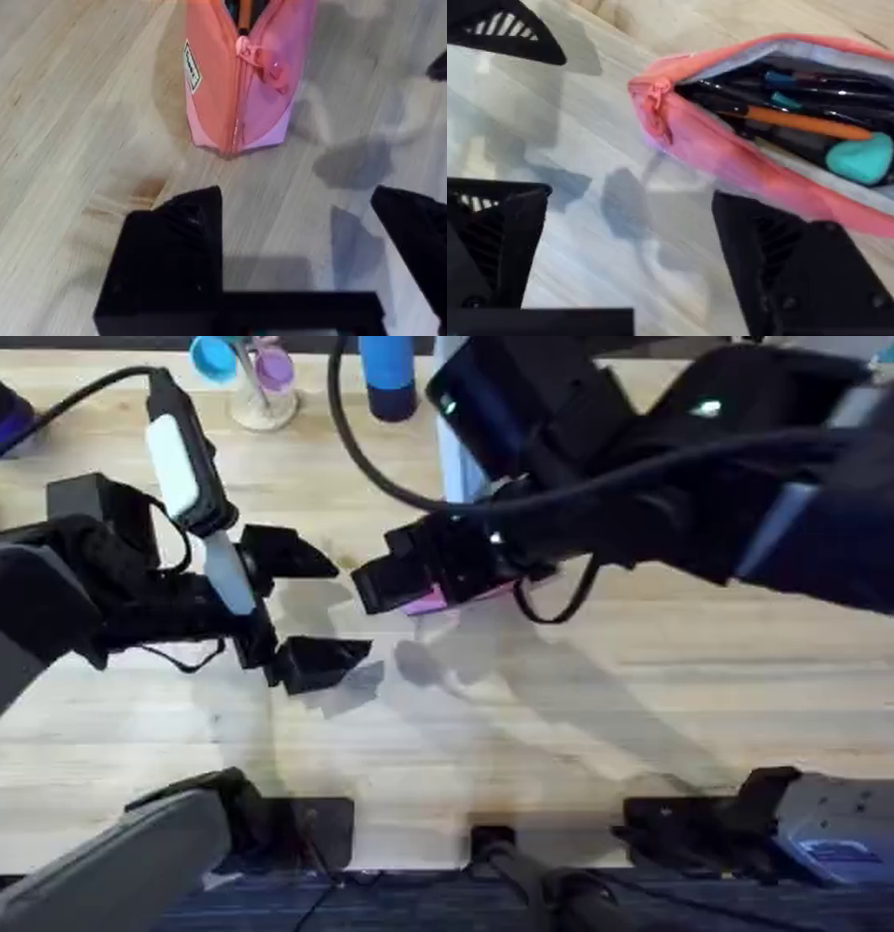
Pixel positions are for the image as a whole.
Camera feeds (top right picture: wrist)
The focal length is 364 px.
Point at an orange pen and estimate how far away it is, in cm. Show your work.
Location: (803, 125)
Endpoints: (701, 101), (870, 137)
Size in pixels = √((870 − 701)² + (137 − 101)²) = 173 px
Physical size ≈ 11.9 cm
Depth = focal length × physical size / size in pixels = 364 × 11.9 / 173 = 25.0 cm
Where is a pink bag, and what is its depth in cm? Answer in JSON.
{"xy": [773, 189], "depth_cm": 24.3}
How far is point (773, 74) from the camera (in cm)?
26.7
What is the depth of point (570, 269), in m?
0.367
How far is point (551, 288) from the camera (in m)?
0.376
